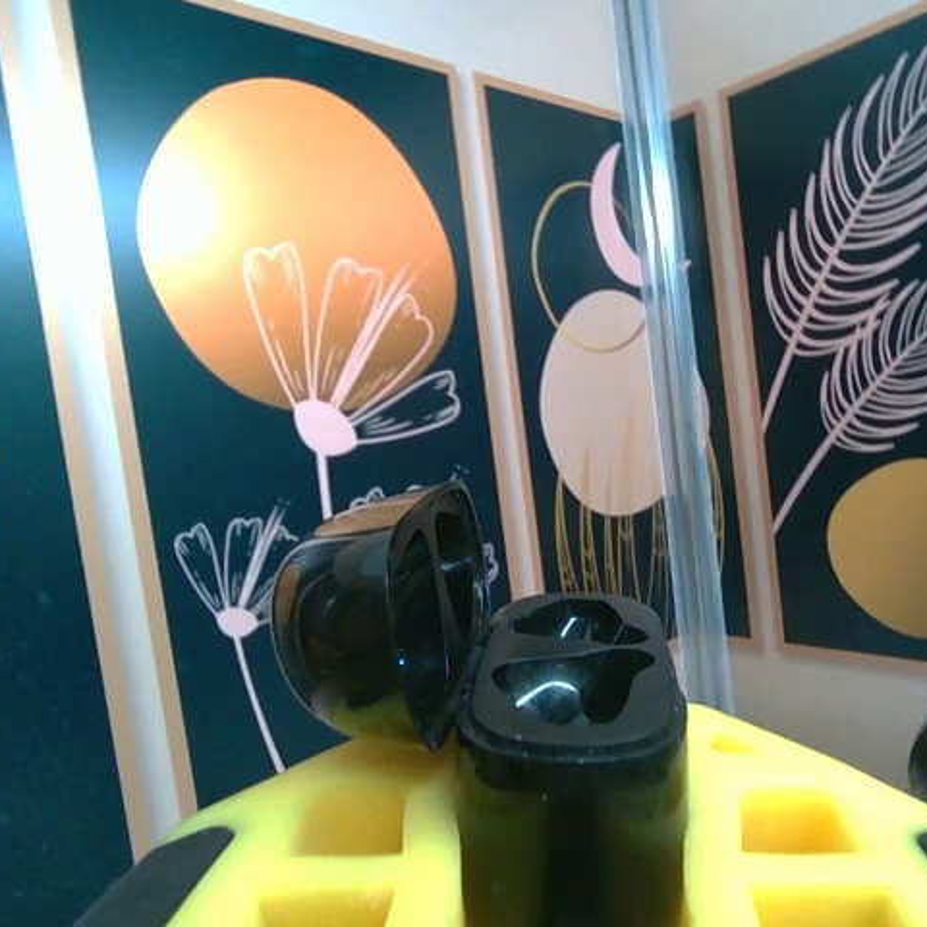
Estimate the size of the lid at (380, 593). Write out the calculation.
Actual span ~ 2.5 cm
Endpoints: (380, 501), (380, 736)
Span in the image = 736 - 501 = 235 px
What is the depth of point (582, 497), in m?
0.814
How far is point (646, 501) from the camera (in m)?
0.890
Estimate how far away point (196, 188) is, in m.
0.538
